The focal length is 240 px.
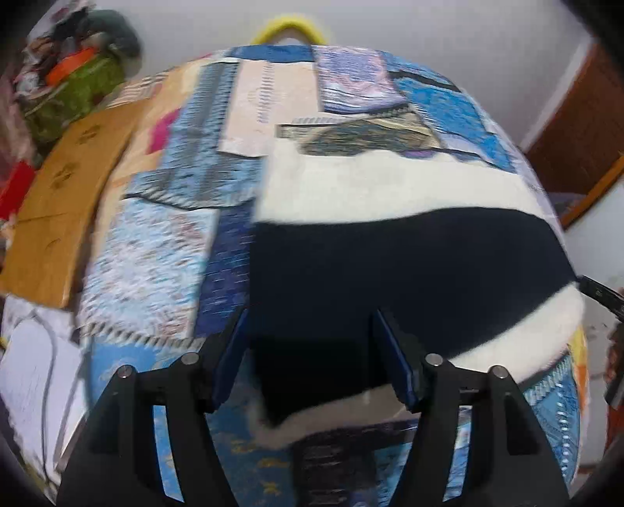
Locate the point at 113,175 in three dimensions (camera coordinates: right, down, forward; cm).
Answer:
(-31.6, -12.0, 26.7)

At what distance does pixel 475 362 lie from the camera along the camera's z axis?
109 mm

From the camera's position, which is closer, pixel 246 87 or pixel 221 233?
pixel 221 233

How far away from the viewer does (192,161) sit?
0.969 ft

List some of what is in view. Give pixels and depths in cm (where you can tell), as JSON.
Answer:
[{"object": "patchwork bedspread", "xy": [156, 250], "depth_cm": 19.6}, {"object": "striped knit garment", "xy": [409, 265]}]

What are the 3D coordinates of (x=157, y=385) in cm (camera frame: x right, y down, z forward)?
(-5.4, 4.6, 6.0)

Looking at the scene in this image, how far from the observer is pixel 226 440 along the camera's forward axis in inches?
4.44

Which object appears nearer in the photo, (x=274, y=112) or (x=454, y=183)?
(x=454, y=183)

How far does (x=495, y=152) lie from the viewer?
1.254 ft

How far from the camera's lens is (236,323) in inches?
3.89

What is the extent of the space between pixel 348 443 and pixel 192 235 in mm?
220

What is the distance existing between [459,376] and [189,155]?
0.374m

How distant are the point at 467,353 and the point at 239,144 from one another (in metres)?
0.373

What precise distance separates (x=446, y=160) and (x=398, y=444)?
0.266 m

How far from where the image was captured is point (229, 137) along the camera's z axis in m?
0.325

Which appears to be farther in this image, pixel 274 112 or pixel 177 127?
pixel 274 112

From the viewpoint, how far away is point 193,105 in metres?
0.326

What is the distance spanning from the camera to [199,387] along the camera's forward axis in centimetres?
6.2
